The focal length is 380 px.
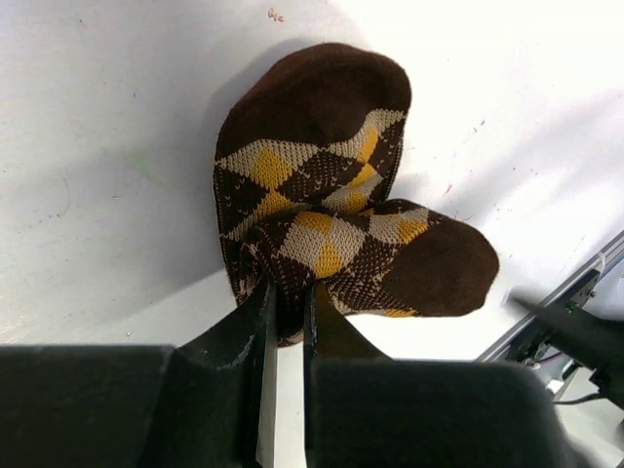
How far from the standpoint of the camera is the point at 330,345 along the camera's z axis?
0.261 feet

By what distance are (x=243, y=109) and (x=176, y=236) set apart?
0.165 ft

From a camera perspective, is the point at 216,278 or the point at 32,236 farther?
the point at 216,278

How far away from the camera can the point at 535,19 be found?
201 millimetres

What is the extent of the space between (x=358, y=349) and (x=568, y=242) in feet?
1.446

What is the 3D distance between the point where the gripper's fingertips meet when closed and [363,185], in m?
0.051

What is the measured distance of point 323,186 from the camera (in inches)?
5.67

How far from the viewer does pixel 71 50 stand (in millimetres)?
96

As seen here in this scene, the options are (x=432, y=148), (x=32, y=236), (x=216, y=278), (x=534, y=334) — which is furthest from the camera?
(x=534, y=334)

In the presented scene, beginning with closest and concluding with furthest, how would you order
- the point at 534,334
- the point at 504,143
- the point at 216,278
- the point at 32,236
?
1. the point at 32,236
2. the point at 216,278
3. the point at 504,143
4. the point at 534,334

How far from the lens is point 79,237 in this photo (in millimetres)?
117

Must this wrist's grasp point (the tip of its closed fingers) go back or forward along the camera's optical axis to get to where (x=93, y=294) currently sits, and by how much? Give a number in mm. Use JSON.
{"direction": "back", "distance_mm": 21}

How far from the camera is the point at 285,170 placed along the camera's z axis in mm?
135

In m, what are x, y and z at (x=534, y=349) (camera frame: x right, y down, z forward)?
(0.302, 0.152, 0.509)

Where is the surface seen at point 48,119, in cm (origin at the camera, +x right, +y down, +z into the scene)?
(-6.9, -3.1, 9.9)

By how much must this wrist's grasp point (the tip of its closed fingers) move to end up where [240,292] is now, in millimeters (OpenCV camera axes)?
(-23, 5, 6)

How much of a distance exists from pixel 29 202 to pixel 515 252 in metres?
0.349

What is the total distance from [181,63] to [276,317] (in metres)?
0.082

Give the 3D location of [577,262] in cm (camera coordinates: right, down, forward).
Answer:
(34.3, 3.4, 48.5)

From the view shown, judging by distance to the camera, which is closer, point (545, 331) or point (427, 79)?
point (427, 79)

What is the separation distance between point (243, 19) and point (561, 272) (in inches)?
19.13

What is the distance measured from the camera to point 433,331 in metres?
0.309

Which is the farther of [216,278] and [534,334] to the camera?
[534,334]

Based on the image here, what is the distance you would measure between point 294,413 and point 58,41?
0.225m

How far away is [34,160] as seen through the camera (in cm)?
10.1

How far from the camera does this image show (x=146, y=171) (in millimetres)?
120

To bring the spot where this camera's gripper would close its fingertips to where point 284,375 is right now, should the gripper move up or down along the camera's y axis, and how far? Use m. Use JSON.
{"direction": "down", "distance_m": 0.061}
